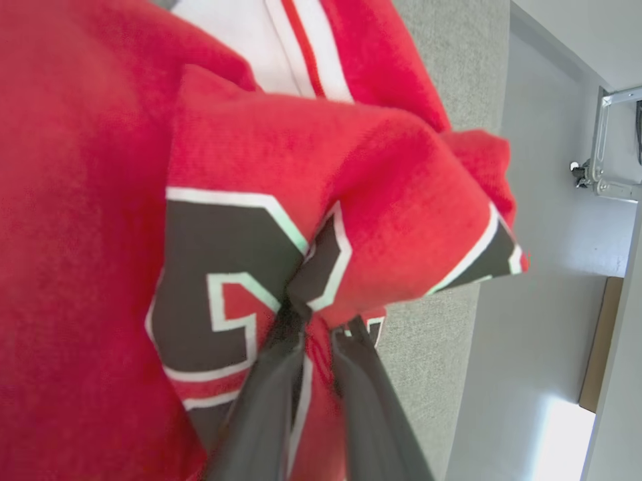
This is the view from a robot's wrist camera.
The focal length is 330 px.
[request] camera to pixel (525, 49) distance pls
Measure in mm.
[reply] Somewhere near 680 millimeters.
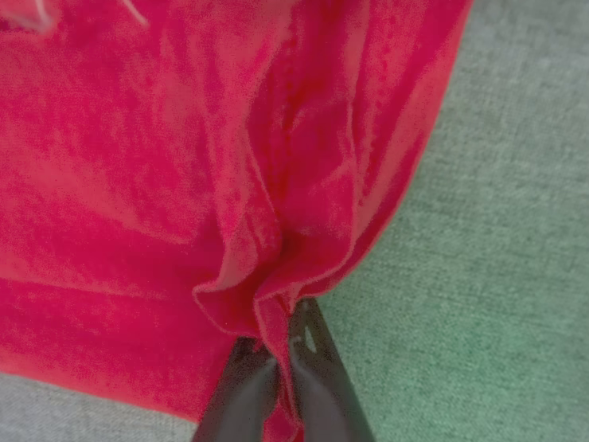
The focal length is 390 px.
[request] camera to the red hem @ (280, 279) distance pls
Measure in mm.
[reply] Somewhere near 79 millimeters.
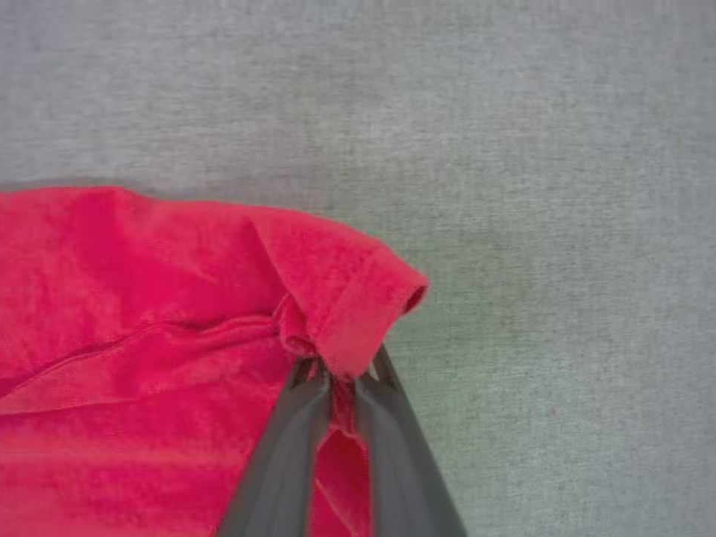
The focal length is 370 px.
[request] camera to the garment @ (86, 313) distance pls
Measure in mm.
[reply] Somewhere near 115 millimeters.
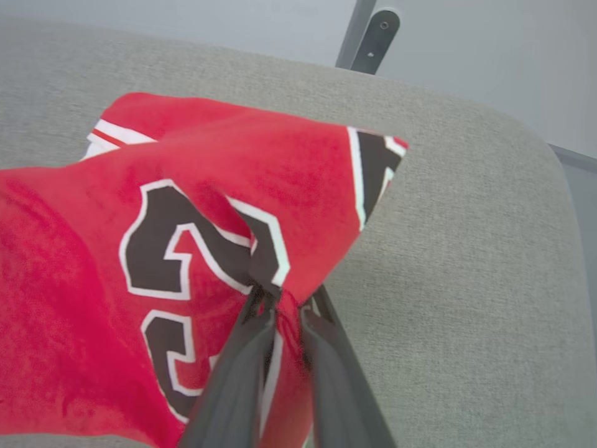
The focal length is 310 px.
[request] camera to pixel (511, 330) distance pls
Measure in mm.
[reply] Somewhere near 216 millimeters.
